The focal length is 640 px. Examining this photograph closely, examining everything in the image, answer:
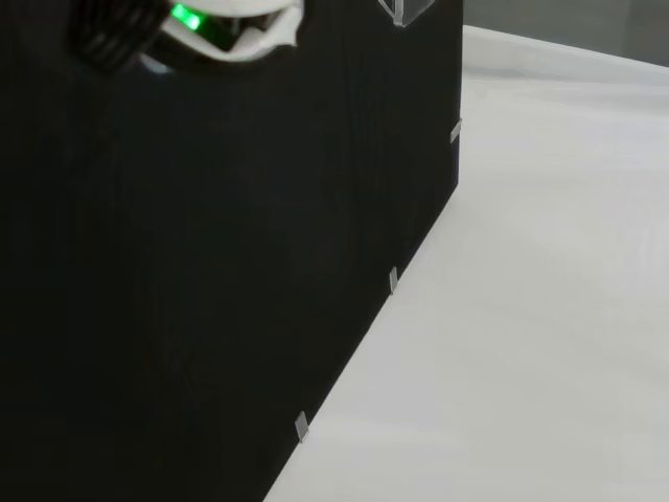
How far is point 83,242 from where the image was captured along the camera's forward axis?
39.7cm

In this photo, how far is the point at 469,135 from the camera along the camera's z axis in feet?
3.90

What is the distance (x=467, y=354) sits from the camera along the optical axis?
84.8 cm

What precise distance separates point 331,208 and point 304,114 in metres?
0.13

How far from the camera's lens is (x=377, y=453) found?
29.93 inches

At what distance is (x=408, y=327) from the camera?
0.89 meters

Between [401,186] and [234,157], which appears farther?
[401,186]

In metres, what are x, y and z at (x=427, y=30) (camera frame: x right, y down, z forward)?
(0.111, -0.276, 0.799)

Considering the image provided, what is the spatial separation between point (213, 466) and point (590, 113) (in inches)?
37.77

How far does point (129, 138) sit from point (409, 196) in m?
0.55

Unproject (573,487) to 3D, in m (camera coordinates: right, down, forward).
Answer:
(0.260, 0.261, 0.712)

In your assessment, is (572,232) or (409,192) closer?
(409,192)

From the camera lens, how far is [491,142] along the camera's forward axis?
1.17 m

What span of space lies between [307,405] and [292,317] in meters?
0.15

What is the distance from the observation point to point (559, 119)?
47.34 inches

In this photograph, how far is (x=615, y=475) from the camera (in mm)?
719

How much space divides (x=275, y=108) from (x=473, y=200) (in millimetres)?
589

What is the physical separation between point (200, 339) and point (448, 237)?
0.56 meters

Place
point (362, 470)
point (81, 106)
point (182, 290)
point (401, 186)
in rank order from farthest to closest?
point (401, 186)
point (362, 470)
point (182, 290)
point (81, 106)

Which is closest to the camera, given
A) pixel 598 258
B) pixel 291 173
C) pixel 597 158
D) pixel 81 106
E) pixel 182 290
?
pixel 81 106

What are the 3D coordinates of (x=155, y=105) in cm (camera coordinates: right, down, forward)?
(-11.9, -9.6, 42.0)

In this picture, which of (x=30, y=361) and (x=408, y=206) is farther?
(x=408, y=206)

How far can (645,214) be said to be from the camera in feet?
3.30
